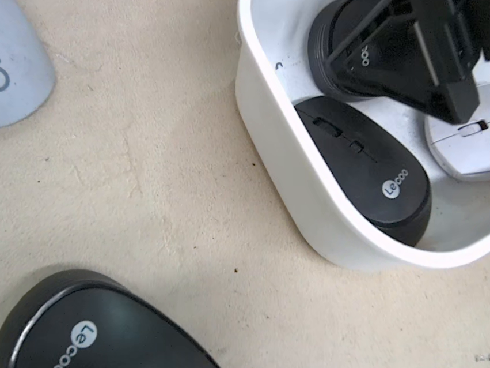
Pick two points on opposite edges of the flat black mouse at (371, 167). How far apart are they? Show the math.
Actual size ≈ 8.9 cm
Edges: (309, 99), (426, 227)
Size in pixels = √((426 - 309)² + (227 - 99)²) = 173 px
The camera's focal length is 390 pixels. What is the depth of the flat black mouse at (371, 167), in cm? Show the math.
Distance from the camera = focal length × actual size / size in pixels = 390 × 8.9 / 173 = 20.1 cm
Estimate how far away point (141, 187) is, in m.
0.20
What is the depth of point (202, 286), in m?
0.19
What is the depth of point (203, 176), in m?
0.21
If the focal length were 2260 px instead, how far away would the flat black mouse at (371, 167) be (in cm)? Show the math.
Distance from the camera = focal length × actual size / size in pixels = 2260 × 8.9 / 173 = 116.3 cm
